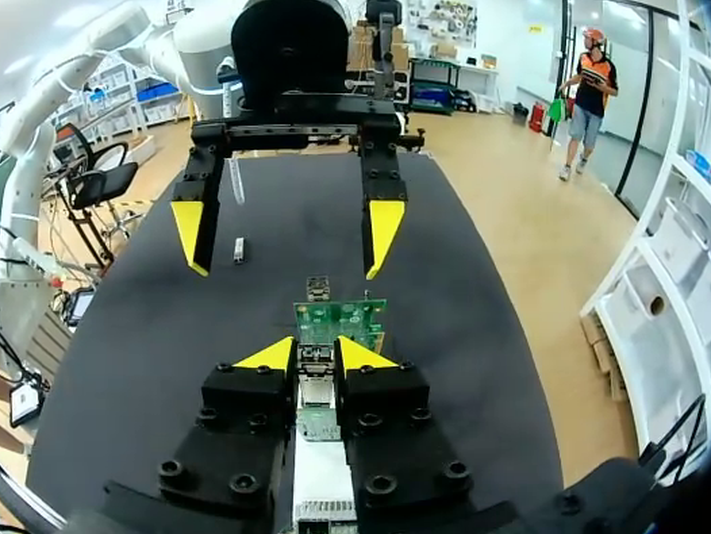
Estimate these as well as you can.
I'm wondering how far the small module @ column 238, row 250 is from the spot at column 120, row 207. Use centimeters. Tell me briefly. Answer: 232.0 cm or so.
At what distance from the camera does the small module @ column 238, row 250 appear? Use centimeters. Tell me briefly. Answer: Around 42.8 cm.
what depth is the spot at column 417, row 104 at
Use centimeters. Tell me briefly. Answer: Roughly 322.5 cm.
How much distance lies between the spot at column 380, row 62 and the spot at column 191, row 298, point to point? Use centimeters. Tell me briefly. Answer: About 231.2 cm apart.
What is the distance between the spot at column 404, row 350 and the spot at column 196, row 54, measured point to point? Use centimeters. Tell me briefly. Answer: Approximately 41.6 cm.
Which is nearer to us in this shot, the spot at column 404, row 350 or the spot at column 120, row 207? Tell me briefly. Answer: Closer: the spot at column 404, row 350
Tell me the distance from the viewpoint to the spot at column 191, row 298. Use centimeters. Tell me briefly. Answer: That's 36.9 cm.
